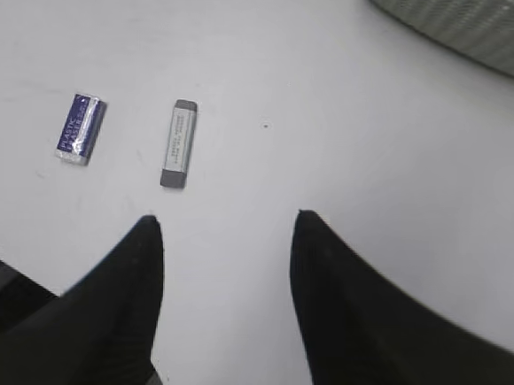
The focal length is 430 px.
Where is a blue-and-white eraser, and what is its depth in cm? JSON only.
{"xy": [75, 145], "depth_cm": 30.0}
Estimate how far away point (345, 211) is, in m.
0.297
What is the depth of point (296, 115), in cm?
30.8
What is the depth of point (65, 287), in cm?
30.1
